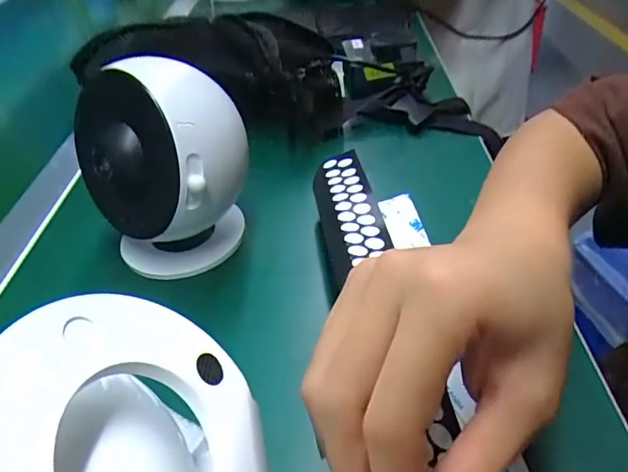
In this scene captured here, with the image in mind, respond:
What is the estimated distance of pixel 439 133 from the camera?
16.64 inches

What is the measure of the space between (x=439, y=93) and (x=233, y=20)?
0.720 feet

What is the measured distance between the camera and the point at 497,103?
0.875 meters

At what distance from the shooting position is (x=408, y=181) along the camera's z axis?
1.455ft

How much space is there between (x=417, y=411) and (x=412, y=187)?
1.132ft

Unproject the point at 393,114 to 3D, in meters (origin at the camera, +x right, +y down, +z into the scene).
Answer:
(0.071, -0.108, 0.435)

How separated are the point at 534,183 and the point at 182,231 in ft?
0.643

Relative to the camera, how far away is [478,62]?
30.47 inches

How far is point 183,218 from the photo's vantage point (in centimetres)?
27.6

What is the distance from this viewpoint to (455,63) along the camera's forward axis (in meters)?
0.750

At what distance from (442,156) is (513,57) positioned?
0.532 meters

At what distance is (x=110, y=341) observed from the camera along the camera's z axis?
0.124m

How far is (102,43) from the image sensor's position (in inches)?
18.28

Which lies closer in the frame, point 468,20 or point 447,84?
point 447,84

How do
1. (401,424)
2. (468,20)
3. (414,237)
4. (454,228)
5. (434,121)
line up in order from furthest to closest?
1. (468,20)
2. (454,228)
3. (434,121)
4. (414,237)
5. (401,424)

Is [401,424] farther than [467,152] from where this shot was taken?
No

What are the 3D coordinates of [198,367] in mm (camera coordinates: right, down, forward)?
(-34, 39, 143)

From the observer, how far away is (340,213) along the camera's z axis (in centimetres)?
27.6

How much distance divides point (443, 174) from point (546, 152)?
17.5cm

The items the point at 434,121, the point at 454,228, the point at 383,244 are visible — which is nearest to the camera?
the point at 383,244

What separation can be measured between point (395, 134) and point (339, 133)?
5.0cm

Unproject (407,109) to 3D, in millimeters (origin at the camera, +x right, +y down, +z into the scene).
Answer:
(83, -112, 435)
